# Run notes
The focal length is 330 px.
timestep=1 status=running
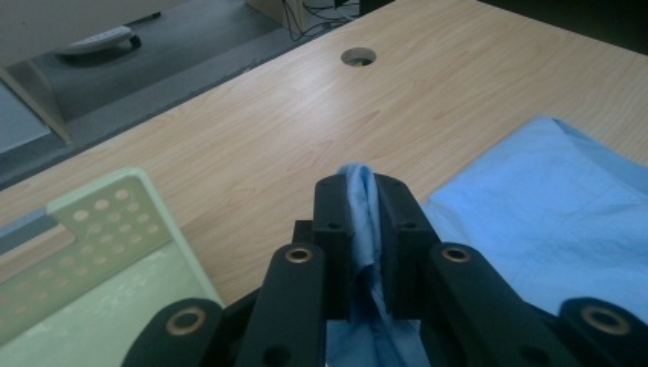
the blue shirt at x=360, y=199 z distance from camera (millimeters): 102
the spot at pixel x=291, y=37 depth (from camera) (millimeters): 1667
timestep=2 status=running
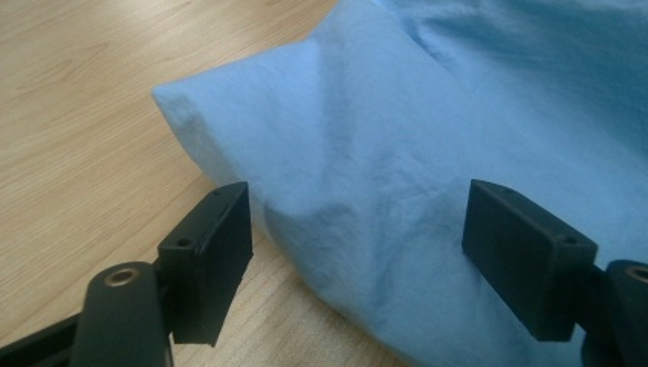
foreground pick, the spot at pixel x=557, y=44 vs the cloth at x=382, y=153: cloth at x=382, y=153
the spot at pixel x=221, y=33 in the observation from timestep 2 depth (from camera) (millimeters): 235
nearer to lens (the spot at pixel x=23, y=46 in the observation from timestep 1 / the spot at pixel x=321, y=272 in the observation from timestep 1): spot at pixel x=321, y=272 in the observation from timestep 1
